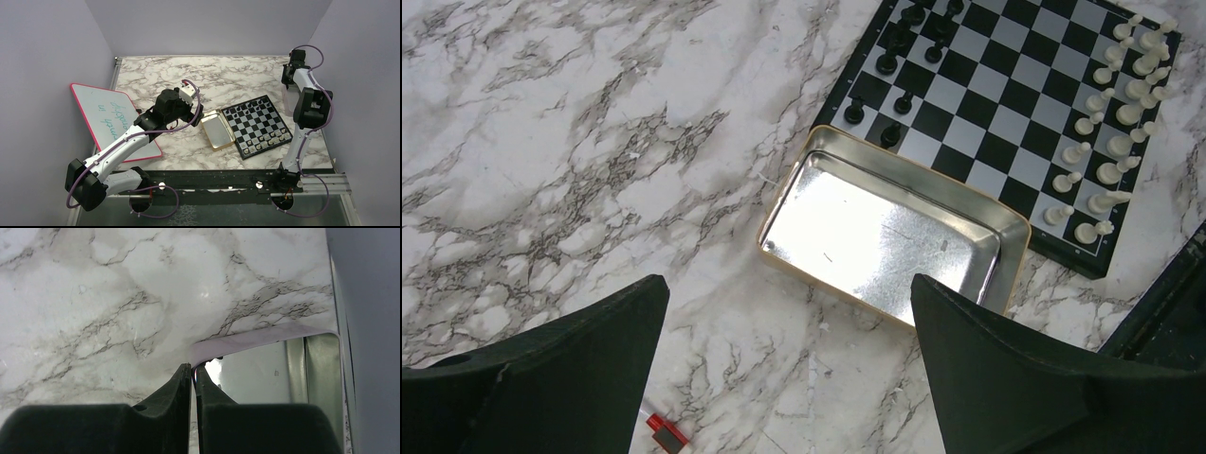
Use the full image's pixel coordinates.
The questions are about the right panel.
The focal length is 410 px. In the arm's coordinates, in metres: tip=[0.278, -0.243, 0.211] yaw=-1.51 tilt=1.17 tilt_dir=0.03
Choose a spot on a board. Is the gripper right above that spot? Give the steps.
Board: at (1009, 114)
Going straight down, the gripper lands at: (784, 324)
Error right in the picture ≈ 0.206 m
Error up in the picture ≈ 0.187 m
Picture right, in the arm's axes = (cos(yaw), sin(yaw)) = (cos(-1.51), sin(-1.51)) = (0.061, -0.998)
Picture up, in the arm's axes = (-sin(yaw), cos(yaw)) = (0.998, 0.061)
Move = error right × picture right + error up × picture up = 0.206 × (0.061, -0.998) + 0.187 × (0.998, 0.061) = (0.199, -0.194) m
Goal = tip + move = (0.278, -0.243) + (0.199, -0.194) = (0.477, -0.437) m
Length of the move = √(0.199² + (-0.194)²) = 0.278 m
Lined up (within 0.02 m)? 0.278 ≥ 0.02, so no
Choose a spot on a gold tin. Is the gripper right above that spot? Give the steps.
Gold tin: at (876, 237)
Going straight down, the gripper lands at: (784, 324)
Error right in the picture ≈ 0.079 m
Error up in the picture ≈ 0.072 m
Picture right, in the arm's axes = (cos(yaw), sin(yaw)) = (cos(-1.51), sin(-1.51)) = (0.061, -0.998)
Picture up, in the arm's axes = (-sin(yaw), cos(yaw)) = (0.998, 0.061)
Move = error right × picture right + error up × picture up = 0.079 × (0.061, -0.998) + 0.072 × (0.998, 0.061) = (0.077, -0.074) m
Goal = tip + move = (0.278, -0.243) + (0.077, -0.074) = (0.355, -0.317) m
Length of the move = √(0.077² + (-0.074)²) = 0.107 m
Lined up (within 0.02 m)? 0.107 ≥ 0.02, so no
